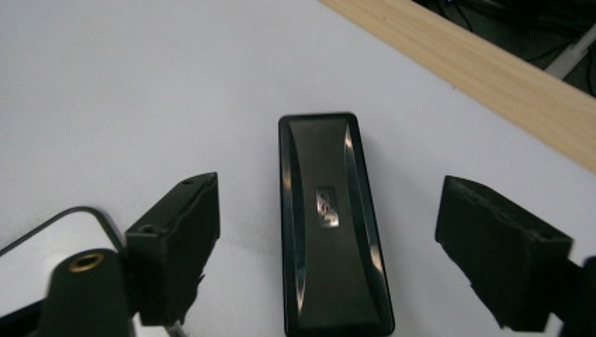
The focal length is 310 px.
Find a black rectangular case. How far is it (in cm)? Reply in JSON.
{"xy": [336, 289], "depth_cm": 13.9}
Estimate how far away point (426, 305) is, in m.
0.16
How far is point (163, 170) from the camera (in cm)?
20.3
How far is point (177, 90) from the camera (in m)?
0.24
